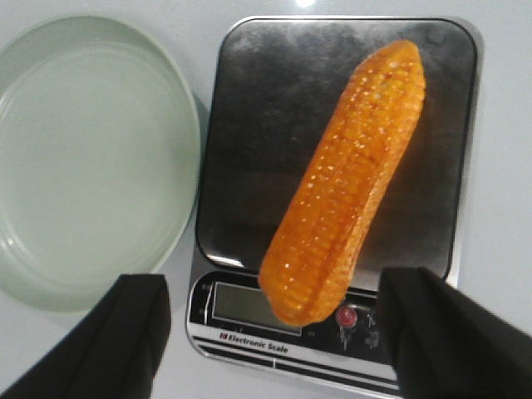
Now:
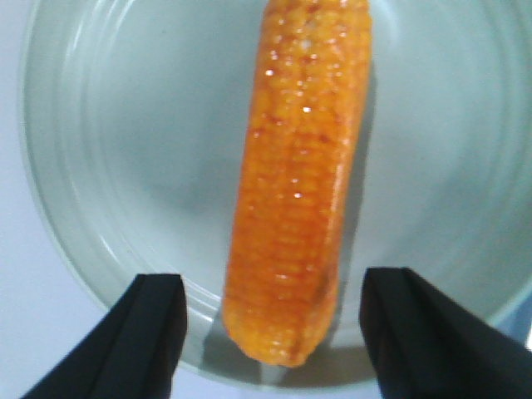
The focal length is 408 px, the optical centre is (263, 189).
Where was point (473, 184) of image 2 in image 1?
[173, 189]
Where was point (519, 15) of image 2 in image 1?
[180, 105]
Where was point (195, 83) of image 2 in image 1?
[45, 145]
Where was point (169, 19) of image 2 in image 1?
[32, 112]
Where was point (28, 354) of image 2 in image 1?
out of view
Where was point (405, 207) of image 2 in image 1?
[146, 205]
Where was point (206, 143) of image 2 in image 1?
[50, 177]
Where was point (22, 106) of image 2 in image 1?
out of view
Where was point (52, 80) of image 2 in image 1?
out of view
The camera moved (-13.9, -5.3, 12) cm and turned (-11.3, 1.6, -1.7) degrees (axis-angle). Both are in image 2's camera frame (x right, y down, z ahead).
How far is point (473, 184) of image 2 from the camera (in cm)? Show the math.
In image 1: (173, 189)
Lens distortion: small
With the camera's turn undone = (173, 189) rotated by (11.3, -1.6, 1.7) degrees = (160, 104)
Disparity in x = 160 - 473 = -313 px
Pixels from centre = 160 - 263 = -103 px
Depth = (focal length * move right - pixels from centre * move ahead) / disparity = (408 * (-13.9) - (-103) * 12) / (-313) = (-5671.2 - (-1236)) / (-313) = -4435.2 / (-313) = 14.2 cm
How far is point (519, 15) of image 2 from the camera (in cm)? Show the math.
In image 1: (180, 105)
Lens distortion: small
With the camera's turn undone = (180, 105) rotated by (11.3, -1.6, 1.7) degrees = (166, 13)
Disparity in x = 166 - 519 = -353 px
Pixels from centre = 166 - 263 = -97 px
Depth = (focal length * move right - pixels from centre * move ahead) / disparity = (408 * (-13.9) - (-97) * 12) / (-353) = (-5671.2 - (-1164)) / (-353) = -4507.2 / (-353) = 12.8 cm
